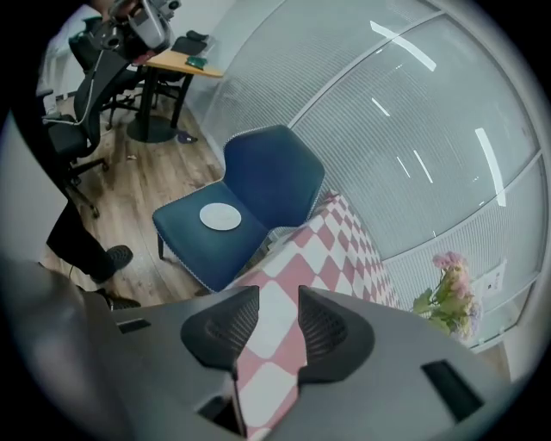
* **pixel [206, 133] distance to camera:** 130.3 centimeters
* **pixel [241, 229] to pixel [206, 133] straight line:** 149.7 centimeters
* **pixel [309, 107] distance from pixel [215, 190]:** 77.2 centimeters
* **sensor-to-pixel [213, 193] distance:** 58.3 centimeters
